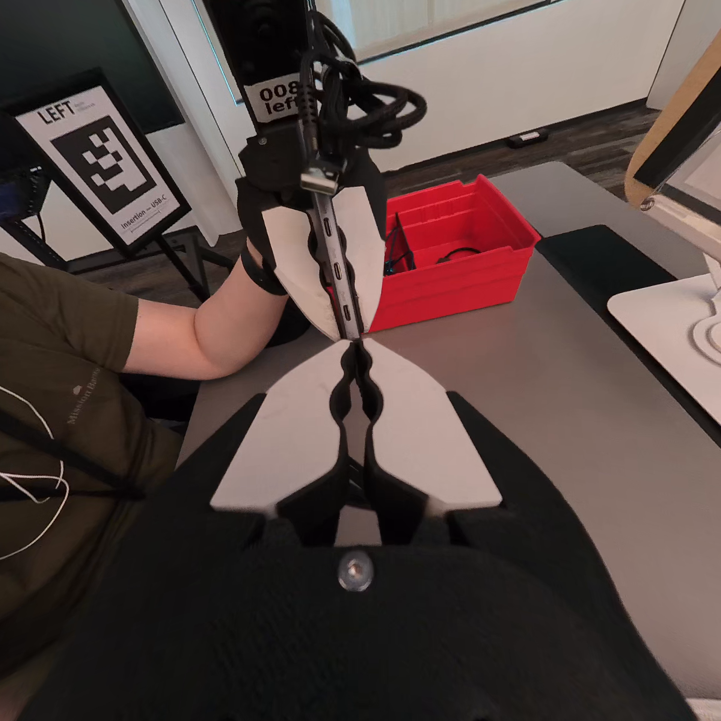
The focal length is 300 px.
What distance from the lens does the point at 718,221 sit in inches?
9.92

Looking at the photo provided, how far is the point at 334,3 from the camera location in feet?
6.42

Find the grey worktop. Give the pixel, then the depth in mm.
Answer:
(507,390), 357 mm

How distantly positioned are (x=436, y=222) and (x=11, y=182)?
172.8cm

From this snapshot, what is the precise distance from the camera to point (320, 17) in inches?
6.30

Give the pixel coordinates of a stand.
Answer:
[101,163]

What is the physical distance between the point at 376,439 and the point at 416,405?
18mm

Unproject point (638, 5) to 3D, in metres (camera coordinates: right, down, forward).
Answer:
(1.890, -2.420, 2.059)

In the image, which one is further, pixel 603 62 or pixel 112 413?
pixel 603 62

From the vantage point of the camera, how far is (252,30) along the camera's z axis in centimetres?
13.9

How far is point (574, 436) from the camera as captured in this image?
30.9 cm

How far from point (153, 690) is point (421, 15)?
3130 mm

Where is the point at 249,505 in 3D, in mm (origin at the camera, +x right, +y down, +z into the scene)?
(-24, 31, 64)

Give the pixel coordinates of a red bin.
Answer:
[460, 249]

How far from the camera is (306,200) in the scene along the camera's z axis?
19.5cm

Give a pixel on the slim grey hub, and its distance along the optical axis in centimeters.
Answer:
[336, 269], 15.3 centimeters

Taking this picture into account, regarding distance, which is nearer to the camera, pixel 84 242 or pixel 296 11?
pixel 296 11

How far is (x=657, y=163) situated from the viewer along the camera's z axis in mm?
300

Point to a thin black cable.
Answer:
(385, 113)

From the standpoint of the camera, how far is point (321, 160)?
0.11 meters

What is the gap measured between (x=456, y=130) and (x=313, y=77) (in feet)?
9.97

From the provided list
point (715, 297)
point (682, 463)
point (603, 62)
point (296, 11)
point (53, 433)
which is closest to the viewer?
point (296, 11)
